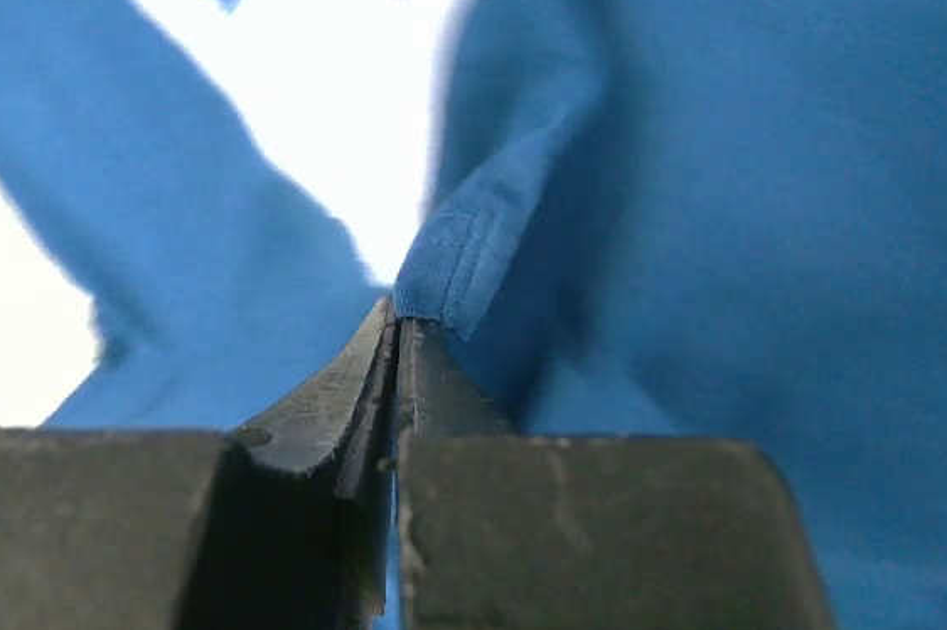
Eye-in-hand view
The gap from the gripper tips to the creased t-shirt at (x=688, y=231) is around 0.065 m.
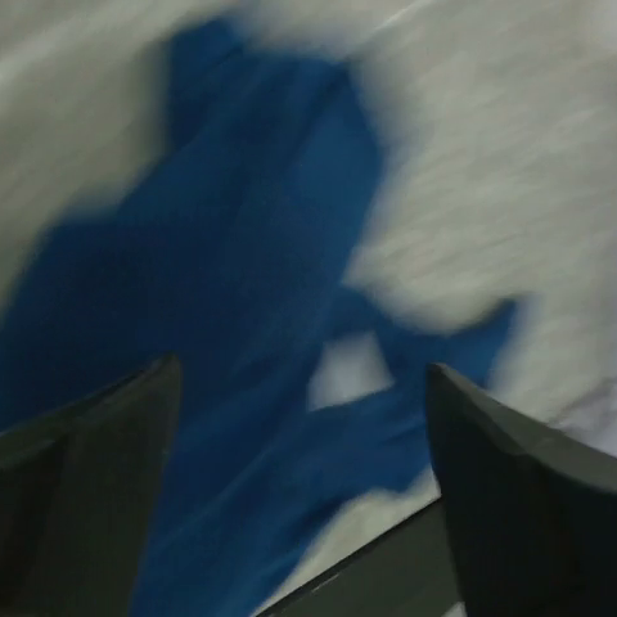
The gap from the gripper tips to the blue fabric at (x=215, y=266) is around 0.101 m.
